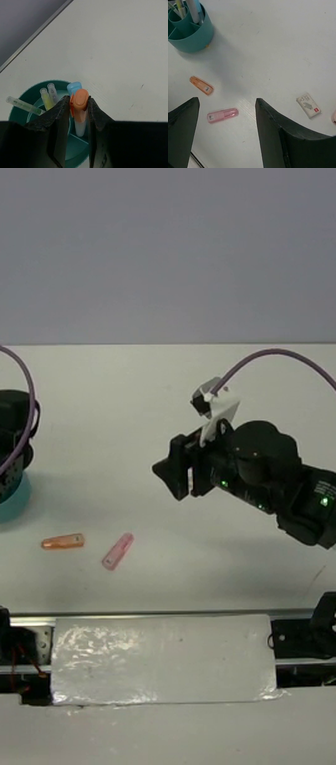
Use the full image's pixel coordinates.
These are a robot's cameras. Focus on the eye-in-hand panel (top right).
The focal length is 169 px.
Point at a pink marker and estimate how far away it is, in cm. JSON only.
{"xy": [222, 115], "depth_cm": 44.8}
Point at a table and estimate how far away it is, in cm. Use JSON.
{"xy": [272, 30], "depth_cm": 52.0}
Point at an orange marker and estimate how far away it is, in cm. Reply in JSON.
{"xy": [201, 86], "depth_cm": 49.1}
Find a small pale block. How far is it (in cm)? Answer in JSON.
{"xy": [308, 104], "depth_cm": 40.4}
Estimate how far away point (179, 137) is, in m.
0.10
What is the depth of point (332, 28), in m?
0.48
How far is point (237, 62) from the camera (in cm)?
50.7
